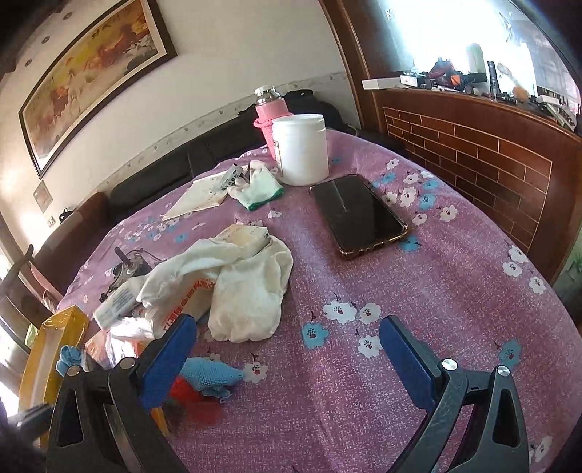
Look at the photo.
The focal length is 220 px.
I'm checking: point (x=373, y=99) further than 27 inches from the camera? Yes.
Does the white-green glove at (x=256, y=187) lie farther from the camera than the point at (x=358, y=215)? Yes.
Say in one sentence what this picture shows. A two-fingered gripper reaches over a table with a purple floral cloth that holds a pile of crumpled items and a few other objects.
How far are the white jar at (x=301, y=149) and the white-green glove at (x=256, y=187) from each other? 3.7 inches.
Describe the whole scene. A table covered with a purple floral cloth fills most of the view, with a heap of mixed items on the left and a dark rectangular object and a white container farther back. Behind it are a dark seat, a pale wall with a framed picture, and a brick-patterned ledge with small items on it. Two dark gripper fingers show at the bottom.
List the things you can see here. Gripper fingers, a floral tablecloth, crumpled pale cloth-like items, a dark rectangular object, a white container, a pink bottle, a framed picture and a brick-patterned ledge.
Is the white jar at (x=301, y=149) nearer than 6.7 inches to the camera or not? No.
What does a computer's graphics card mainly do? It produces the images that are shown on the screen.
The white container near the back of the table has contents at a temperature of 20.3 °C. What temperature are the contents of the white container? They are at 20.3 °C.
